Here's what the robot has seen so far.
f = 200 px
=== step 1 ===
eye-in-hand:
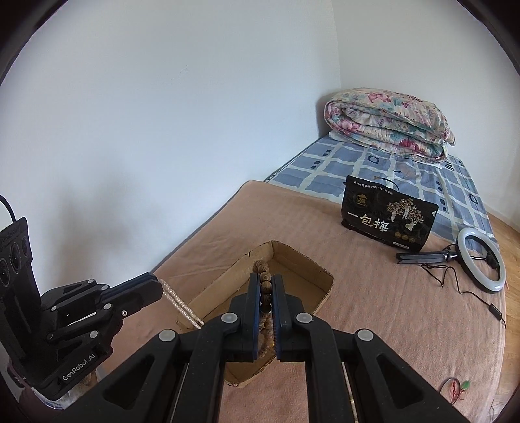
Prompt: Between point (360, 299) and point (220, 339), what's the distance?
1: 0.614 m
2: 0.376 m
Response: 2

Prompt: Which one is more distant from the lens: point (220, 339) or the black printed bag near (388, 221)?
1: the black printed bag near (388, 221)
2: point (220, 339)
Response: 1

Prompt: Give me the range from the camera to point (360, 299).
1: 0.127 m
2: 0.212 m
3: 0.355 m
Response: 3

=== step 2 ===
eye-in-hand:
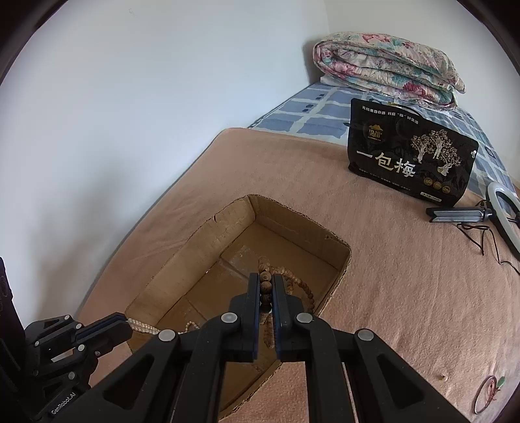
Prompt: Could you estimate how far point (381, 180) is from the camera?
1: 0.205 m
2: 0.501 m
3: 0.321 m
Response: 3

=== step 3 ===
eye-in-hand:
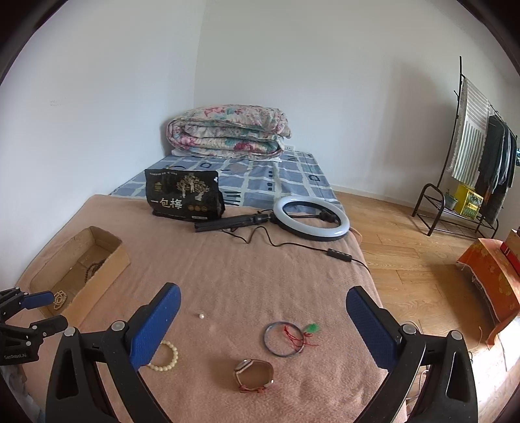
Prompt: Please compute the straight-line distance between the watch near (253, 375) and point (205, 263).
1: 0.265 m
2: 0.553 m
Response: 1

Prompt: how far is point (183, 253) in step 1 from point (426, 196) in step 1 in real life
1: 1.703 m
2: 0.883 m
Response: 2

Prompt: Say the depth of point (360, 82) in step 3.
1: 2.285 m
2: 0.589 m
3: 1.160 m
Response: 3

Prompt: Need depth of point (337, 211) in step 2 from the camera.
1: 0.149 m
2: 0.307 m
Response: 2

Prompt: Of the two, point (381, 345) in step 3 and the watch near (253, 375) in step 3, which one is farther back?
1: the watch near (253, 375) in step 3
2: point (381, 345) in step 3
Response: 1

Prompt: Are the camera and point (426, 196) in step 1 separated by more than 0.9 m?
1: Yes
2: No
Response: 2

